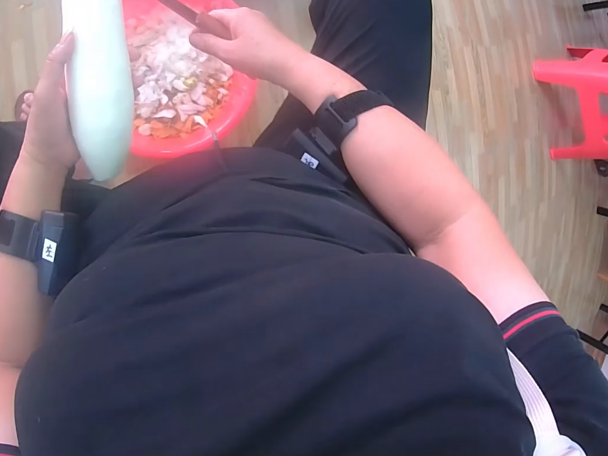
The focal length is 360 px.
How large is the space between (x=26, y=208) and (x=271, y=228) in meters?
0.206

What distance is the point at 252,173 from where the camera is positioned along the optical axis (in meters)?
0.274

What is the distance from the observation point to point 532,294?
0.212 meters

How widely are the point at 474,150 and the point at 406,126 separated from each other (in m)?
0.763

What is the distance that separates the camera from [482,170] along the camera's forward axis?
955 millimetres

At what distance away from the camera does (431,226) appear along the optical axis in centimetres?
28.5

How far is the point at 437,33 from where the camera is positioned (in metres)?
0.796

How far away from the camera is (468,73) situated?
0.858 m

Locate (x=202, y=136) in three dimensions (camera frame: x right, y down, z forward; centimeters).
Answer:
(-18.3, -16.5, 62.1)

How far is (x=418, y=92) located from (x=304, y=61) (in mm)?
141

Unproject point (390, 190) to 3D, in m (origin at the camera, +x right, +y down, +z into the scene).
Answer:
(0.072, -0.030, 0.293)

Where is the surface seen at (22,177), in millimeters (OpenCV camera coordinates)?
(-234, -36, 232)

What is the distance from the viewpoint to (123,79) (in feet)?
0.852

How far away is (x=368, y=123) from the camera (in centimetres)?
28.7

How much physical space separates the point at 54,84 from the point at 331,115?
23.3 centimetres

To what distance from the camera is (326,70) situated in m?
0.295

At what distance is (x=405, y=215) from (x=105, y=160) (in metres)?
0.262
